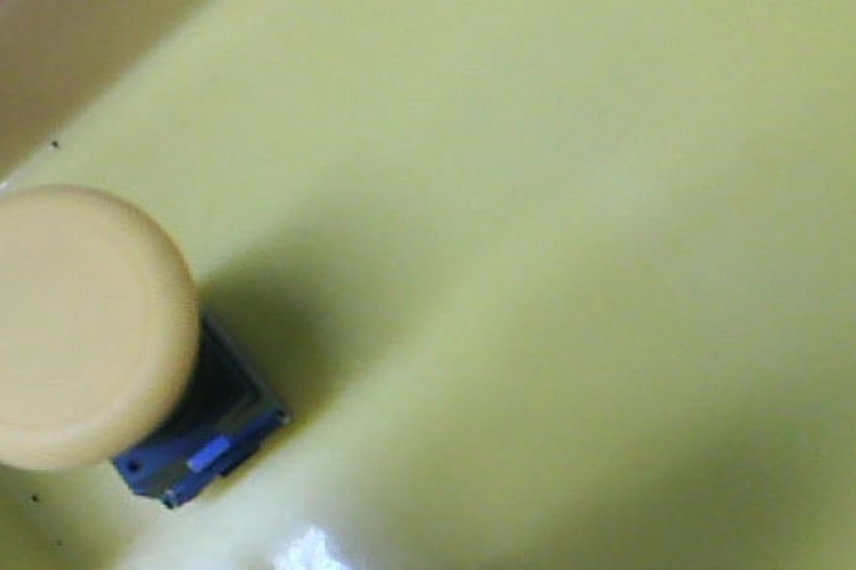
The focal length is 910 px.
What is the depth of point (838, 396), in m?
0.187
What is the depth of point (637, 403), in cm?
19.1
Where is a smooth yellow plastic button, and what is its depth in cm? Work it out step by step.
Pixel: (58, 322)
Endpoints: (56, 186), (56, 468)
Apparent span = 468 − 186 = 282 px
Real span ≈ 3.9 cm
Distance from the camera = focal length × real span ÷ apparent span = 910 × 3.9 ÷ 282 = 12.6 cm
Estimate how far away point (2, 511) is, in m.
0.193
